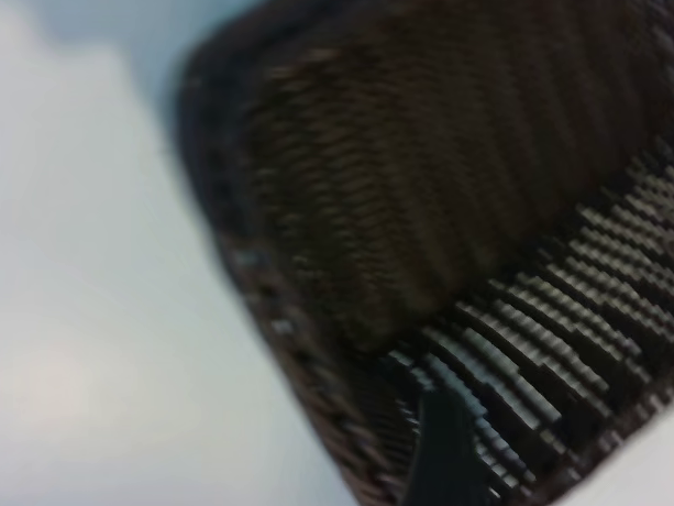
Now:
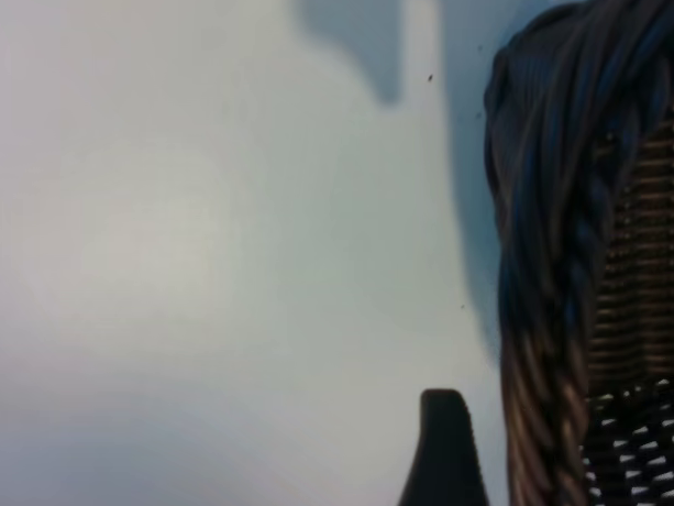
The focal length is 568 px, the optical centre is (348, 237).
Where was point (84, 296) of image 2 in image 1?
out of view
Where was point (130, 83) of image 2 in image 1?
out of view
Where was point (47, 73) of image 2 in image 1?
out of view
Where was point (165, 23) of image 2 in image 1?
out of view
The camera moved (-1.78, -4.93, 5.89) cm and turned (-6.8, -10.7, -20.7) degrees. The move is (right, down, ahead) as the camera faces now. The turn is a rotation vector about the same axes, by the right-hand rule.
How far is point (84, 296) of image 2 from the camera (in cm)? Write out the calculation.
In image 1: out of view, so can't triangulate
Estimated depth: about 19.8 cm
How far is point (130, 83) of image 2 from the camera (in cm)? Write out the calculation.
In image 1: out of view, so can't triangulate
Estimated depth: about 16.4 cm
